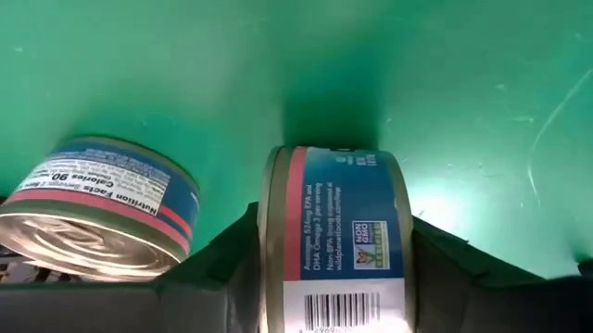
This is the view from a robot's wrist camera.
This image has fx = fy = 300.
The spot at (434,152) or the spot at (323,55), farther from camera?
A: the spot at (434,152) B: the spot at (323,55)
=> A: the spot at (434,152)
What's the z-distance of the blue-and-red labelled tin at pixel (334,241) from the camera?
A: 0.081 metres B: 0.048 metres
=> A: 0.081 metres
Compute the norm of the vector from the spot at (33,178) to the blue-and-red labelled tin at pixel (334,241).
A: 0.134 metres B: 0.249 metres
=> A: 0.134 metres
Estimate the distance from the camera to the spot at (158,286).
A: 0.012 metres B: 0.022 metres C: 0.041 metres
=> C: 0.041 metres
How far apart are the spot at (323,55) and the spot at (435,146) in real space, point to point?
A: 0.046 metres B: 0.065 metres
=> B: 0.065 metres
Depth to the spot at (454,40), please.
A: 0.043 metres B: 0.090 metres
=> B: 0.090 metres
